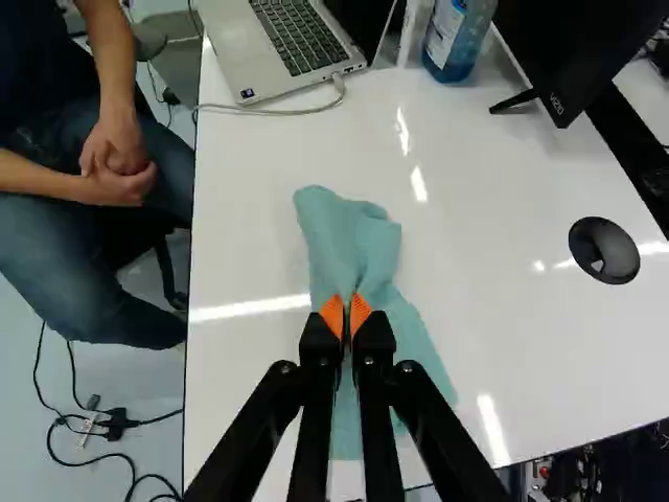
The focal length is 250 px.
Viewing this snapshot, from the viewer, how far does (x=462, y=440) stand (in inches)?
3.55

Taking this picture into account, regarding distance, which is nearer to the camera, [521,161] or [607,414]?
[607,414]

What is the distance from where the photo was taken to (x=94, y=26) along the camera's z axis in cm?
40.0

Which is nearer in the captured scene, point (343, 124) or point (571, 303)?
point (571, 303)

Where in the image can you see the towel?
[360, 243]

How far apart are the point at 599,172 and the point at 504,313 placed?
26.9cm

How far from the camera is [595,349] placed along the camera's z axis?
25.7 cm

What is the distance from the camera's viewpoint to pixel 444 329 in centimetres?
26.7

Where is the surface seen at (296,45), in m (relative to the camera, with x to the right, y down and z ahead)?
(-0.081, -0.364, 0.417)

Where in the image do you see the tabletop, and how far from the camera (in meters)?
[501,315], 0.272 meters

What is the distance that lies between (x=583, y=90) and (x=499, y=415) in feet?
1.215

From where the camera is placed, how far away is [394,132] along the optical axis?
0.367 m

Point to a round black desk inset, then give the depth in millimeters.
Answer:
[604,249], 297 millimeters

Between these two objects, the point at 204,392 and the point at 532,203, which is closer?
the point at 204,392

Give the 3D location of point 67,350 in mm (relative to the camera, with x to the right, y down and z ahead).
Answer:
(-1134, 370, 985)

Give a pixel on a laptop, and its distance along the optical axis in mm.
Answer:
[289, 48], 413 mm

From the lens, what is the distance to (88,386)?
943mm

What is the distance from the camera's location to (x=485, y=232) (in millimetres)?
309

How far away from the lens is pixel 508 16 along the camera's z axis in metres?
0.362

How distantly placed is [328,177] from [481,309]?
0.248 meters

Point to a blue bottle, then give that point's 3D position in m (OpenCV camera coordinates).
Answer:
[456, 39], at (0.158, -0.312, 0.345)

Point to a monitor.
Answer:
(586, 48)

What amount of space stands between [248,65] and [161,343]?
0.847m
